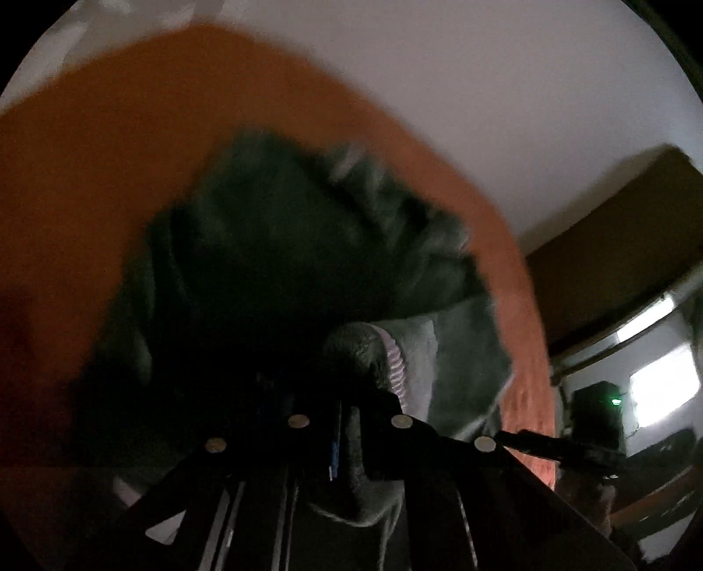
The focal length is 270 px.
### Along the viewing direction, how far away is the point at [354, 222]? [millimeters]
About 320 millimeters from the camera.

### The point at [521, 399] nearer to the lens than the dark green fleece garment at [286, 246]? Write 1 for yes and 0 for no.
0

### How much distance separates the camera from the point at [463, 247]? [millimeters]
Depth: 432 millimeters.

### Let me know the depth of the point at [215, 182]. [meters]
Close to 0.220 meters.

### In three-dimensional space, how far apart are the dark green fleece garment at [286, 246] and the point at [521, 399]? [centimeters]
51.1 centimeters or so.

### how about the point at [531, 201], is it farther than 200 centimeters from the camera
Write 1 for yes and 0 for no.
0

